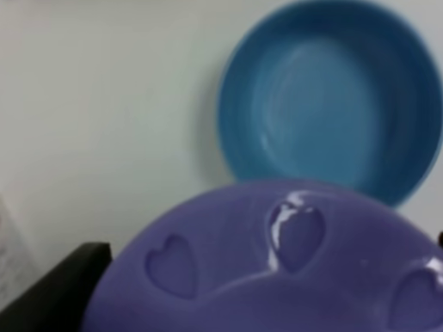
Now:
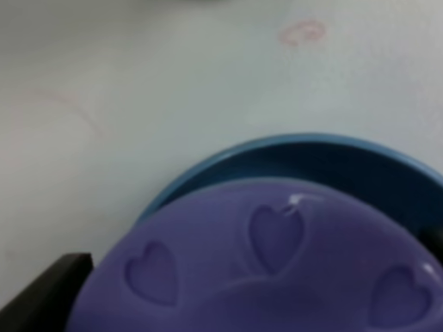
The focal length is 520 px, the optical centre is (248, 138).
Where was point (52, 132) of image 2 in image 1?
[173, 13]
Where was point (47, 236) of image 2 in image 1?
[171, 76]
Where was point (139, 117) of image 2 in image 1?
[225, 2]
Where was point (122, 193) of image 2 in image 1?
[215, 49]
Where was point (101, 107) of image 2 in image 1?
out of view
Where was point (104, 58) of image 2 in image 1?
out of view
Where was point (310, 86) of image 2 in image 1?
out of view
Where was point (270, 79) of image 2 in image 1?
out of view
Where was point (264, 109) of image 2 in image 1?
out of view
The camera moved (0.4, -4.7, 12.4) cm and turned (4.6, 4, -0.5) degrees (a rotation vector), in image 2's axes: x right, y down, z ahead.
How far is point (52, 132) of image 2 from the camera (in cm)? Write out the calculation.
Match in image 1: (173, 13)
Lens distortion: small
With the camera's turn undone = (173, 13) rotated by (-4.6, -4, 0.5) degrees = (138, 54)
Disparity in x = 138 - 52 = 86 px
Pixels from centre = 138 - 248 = -110 px
Depth = (focal length · move right - pixels from centre · move ahead) / disparity = (520 · 0.4 - (-110) · 12.4) / 86 = (208 - (-1364)) / 86 = 1572 / 86 = 18.3 cm
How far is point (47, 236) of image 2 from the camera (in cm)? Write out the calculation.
Match in image 1: (171, 76)
Lens distortion: small
With the camera's turn undone = (171, 76) rotated by (-4.6, -4, 0.5) degrees = (134, 117)
Disparity in y = 117 - 236 = -119 px
Pixels from centre = 117 - 138 = -21 px
Depth = (focal length · move down - pixels from centre · move ahead) / disparity = (520 · (-4.7) - (-21) · 12.4) / (-119) = (-2444 - (-260.4)) / (-119) = -2183.6 / (-119) = 18.3 cm
